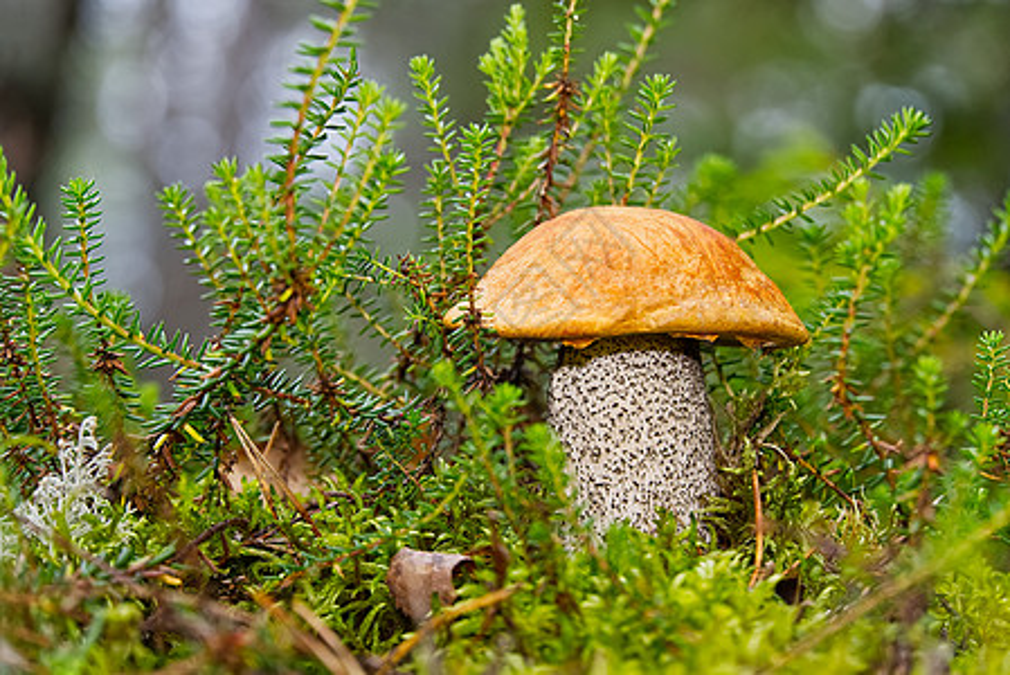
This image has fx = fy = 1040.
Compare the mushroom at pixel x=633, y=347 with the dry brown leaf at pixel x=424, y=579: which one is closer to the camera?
the dry brown leaf
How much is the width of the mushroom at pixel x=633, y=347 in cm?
approx. 8.6 centimetres
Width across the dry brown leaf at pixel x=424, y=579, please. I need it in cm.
approx. 1.8 centimetres
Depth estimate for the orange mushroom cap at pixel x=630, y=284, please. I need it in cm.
approx. 24.0 centimetres
